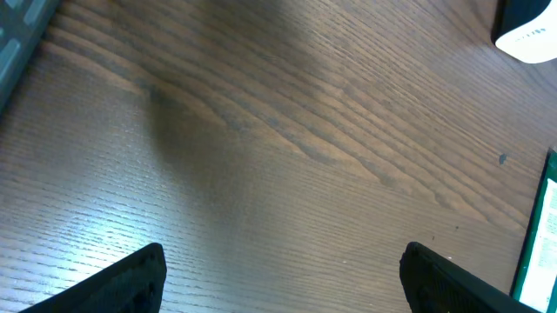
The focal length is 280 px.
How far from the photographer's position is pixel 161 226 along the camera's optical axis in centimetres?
20.9

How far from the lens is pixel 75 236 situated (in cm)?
18.9

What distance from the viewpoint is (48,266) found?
184 mm

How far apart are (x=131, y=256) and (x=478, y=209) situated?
38.2 centimetres

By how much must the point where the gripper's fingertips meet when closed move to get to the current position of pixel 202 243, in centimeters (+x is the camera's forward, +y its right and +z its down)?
(12.5, -6.0, 3.4)

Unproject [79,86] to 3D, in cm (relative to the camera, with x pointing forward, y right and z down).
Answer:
(18.7, -13.4, -4.7)

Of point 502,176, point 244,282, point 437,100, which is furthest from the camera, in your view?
point 502,176

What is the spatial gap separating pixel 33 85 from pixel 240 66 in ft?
0.45

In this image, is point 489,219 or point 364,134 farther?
point 489,219

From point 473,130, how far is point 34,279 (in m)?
0.43

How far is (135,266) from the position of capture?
8.0 cm

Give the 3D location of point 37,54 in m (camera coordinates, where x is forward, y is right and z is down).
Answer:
(0.178, -0.154, -0.065)

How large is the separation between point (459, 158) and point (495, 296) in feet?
1.01

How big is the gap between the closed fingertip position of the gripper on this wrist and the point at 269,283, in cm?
16.5

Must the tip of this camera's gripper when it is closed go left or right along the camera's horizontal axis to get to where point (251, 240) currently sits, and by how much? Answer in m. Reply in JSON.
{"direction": "left", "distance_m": 0.023}

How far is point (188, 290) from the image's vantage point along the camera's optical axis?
0.714ft

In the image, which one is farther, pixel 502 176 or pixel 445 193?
pixel 502 176

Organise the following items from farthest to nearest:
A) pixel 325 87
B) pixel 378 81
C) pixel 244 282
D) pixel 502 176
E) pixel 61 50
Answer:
pixel 502 176
pixel 378 81
pixel 325 87
pixel 244 282
pixel 61 50

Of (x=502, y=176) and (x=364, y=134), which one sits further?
(x=502, y=176)

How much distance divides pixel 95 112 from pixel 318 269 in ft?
0.72

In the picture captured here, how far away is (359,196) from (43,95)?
259 millimetres

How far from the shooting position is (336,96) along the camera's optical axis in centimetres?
26.0

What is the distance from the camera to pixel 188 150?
8.42 inches

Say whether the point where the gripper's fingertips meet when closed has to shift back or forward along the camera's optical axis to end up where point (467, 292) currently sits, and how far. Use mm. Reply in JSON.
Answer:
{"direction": "back", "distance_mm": 32}

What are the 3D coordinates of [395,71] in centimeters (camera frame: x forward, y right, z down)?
(28.4, 11.6, -8.6)

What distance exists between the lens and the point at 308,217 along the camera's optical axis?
9.98 inches

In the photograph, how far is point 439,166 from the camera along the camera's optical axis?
31.1 cm
